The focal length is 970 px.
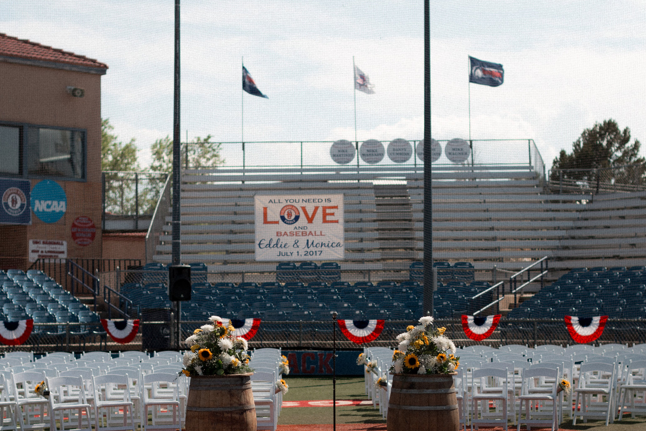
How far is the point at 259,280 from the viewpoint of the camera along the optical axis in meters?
37.4

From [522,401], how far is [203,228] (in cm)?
2582

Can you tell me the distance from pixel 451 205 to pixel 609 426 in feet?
85.3

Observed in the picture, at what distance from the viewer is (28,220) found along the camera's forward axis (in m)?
34.8

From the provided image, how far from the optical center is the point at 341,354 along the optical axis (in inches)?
1017

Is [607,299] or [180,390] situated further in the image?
[607,299]

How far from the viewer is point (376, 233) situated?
39205mm

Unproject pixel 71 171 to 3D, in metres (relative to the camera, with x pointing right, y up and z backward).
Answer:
(-9.45, 1.63, -36.50)

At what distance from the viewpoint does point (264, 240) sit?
1455 inches

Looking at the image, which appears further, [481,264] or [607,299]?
[481,264]

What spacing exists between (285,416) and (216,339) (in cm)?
608

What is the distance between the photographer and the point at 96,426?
45.3 ft

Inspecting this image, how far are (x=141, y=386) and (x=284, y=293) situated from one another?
17271mm

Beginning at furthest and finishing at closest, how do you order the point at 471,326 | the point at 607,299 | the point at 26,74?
the point at 26,74 → the point at 607,299 → the point at 471,326

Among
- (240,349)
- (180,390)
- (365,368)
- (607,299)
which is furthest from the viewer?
(607,299)

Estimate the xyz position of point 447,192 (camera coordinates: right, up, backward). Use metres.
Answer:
(5.26, 0.98, -40.84)

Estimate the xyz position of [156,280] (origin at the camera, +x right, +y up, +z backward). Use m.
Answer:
(-5.82, -2.27, -33.70)

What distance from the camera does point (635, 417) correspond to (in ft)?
51.2

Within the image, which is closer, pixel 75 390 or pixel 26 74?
pixel 75 390

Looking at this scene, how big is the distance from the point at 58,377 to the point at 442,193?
2861 centimetres

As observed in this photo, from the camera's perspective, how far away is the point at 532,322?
84.7 ft

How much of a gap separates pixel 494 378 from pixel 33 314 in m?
15.9

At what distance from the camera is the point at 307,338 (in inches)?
1050
